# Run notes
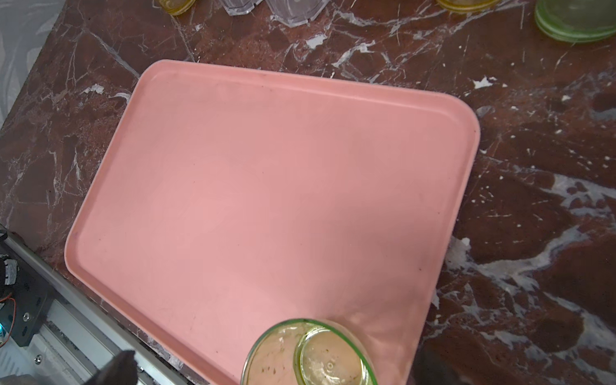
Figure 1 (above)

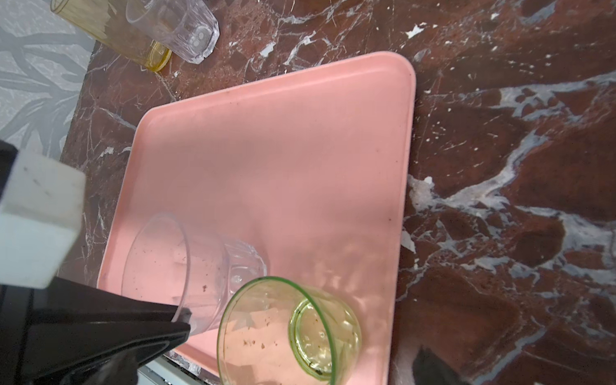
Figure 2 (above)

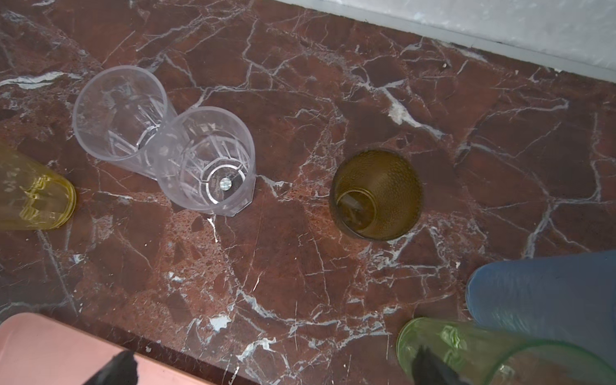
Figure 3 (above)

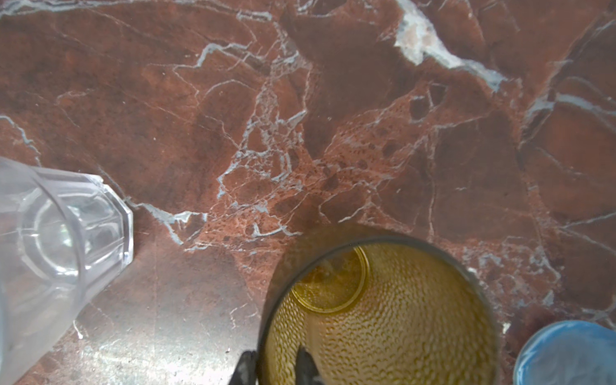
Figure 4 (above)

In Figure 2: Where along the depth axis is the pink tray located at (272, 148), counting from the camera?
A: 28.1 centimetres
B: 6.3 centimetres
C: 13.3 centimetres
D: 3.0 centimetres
A: 28.1 centimetres
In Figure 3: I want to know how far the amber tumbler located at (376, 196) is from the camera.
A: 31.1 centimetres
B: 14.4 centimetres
A: 31.1 centimetres
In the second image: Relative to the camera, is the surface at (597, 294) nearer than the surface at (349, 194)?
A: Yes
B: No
A: Yes
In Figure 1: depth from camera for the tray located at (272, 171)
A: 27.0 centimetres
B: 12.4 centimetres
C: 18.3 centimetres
A: 27.0 centimetres
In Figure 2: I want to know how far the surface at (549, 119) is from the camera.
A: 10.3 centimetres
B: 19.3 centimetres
B: 19.3 centimetres
